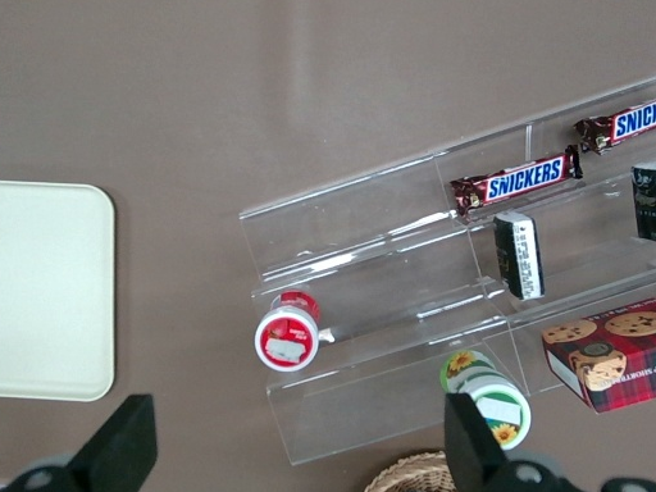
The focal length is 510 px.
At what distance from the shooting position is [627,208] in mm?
566

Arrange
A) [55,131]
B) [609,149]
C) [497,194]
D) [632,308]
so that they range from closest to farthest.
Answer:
[632,308] → [497,194] → [609,149] → [55,131]

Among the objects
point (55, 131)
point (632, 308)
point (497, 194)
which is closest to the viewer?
point (632, 308)

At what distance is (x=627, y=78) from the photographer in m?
0.552

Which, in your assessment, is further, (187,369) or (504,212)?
(187,369)

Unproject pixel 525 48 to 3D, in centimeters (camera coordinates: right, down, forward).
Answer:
(21.9, -21.9, 55.2)

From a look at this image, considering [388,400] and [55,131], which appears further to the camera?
[55,131]

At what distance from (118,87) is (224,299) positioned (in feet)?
0.884

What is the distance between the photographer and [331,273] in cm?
58.4

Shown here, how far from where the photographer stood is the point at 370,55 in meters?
0.557

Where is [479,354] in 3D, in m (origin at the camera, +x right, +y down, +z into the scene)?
(0.125, 0.089, 0.422)

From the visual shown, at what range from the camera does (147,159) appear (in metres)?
0.583

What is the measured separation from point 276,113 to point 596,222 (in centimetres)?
38.3

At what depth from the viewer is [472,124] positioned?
1.848 ft

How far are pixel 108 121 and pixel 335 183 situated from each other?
268 millimetres

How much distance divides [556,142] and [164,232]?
458 mm

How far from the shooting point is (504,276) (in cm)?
49.2

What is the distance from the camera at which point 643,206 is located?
44.7 centimetres

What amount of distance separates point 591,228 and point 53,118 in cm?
62.5

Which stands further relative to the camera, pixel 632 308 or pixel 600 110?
pixel 600 110

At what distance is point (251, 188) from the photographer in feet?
1.910

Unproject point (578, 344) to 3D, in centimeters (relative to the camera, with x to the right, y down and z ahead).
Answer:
(19.6, 7.7, 40.0)

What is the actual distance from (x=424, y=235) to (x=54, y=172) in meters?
0.431
